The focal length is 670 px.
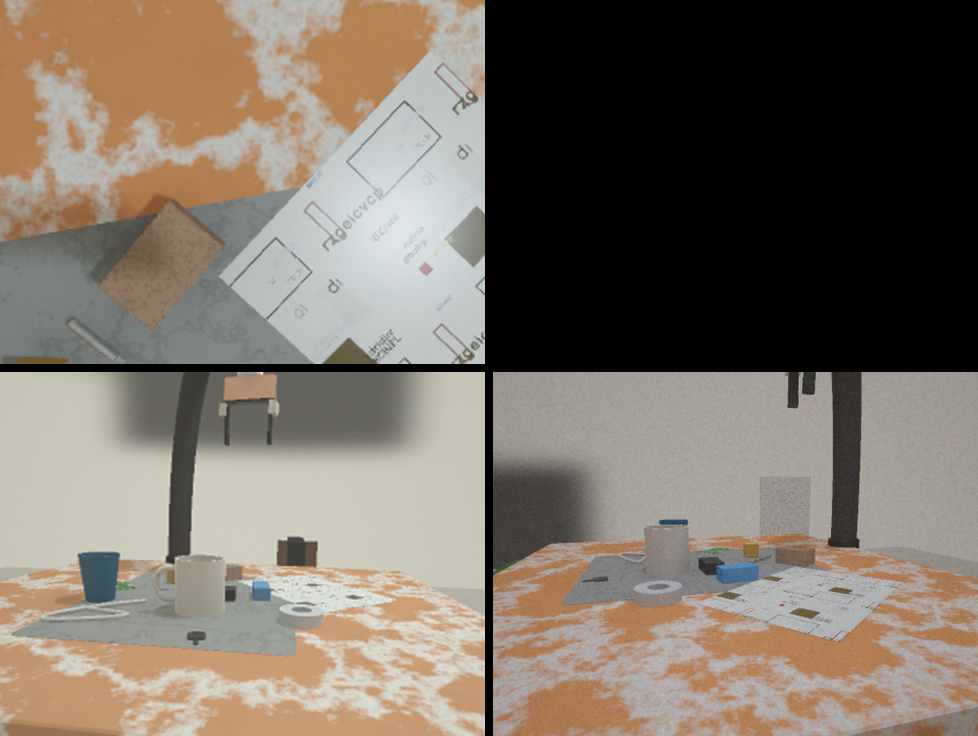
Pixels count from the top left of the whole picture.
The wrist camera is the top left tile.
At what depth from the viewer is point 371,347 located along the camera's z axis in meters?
0.468

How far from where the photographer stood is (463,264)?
468 mm

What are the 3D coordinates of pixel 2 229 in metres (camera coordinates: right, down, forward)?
(-0.168, 0.034, 0.463)

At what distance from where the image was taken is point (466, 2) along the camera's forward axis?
1.527ft

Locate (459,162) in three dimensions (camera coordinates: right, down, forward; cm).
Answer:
(14.9, -1.2, 46.6)

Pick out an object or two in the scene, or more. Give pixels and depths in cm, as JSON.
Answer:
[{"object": "box", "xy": [161, 264], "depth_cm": 43.0}]

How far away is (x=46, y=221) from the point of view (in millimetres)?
464

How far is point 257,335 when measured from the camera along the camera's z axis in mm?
467

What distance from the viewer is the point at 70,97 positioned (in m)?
0.462

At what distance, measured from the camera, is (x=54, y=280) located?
46.4 centimetres

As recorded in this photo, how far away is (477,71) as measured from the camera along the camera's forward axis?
466 millimetres
